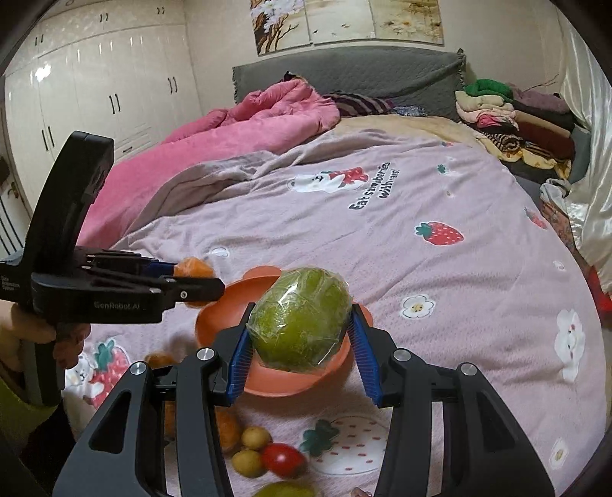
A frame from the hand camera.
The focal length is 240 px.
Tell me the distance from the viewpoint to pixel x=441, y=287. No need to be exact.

Approximately 22 cm.

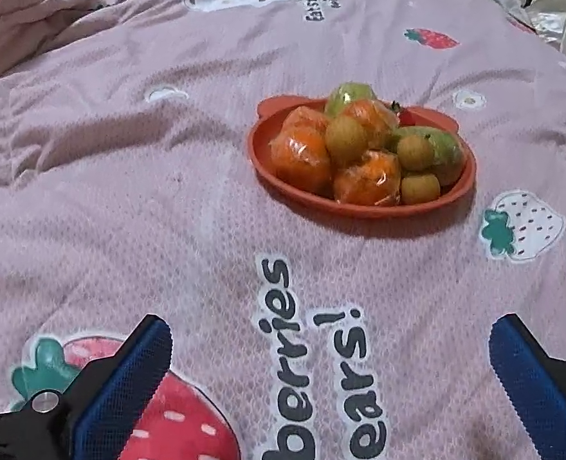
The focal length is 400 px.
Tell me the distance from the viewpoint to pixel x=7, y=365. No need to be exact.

Approximately 16 cm.

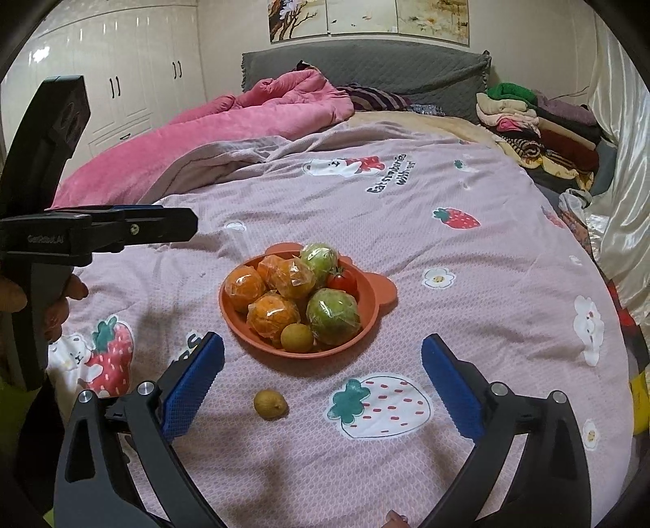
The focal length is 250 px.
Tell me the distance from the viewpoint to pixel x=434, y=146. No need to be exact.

Approximately 63 cm.

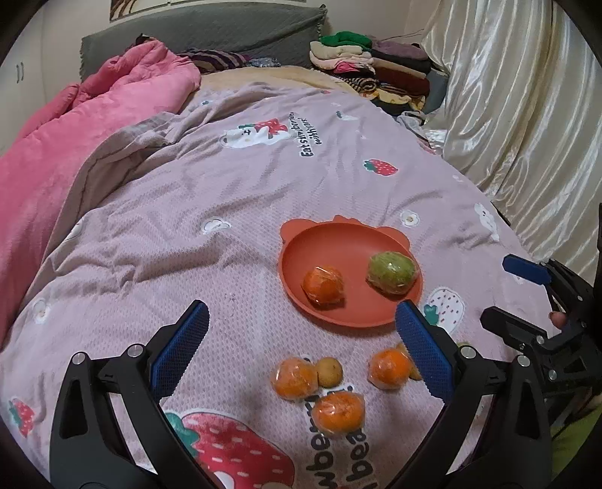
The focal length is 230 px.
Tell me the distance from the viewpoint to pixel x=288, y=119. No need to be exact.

Approximately 53 cm.

